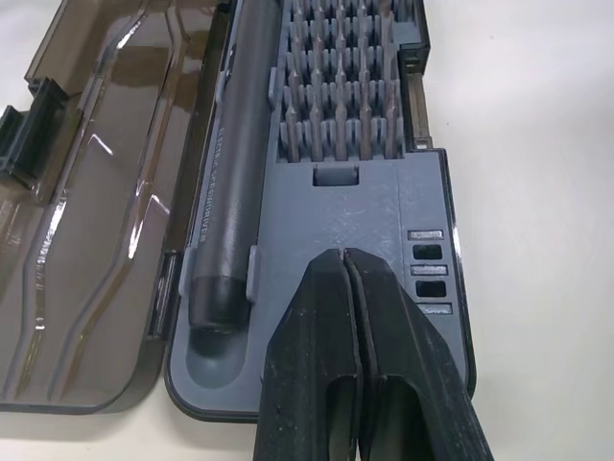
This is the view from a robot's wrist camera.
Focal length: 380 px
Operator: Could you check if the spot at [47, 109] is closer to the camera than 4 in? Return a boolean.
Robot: False
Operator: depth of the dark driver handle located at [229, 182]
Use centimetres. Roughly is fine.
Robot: 11
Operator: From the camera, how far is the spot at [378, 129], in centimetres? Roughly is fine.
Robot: 12
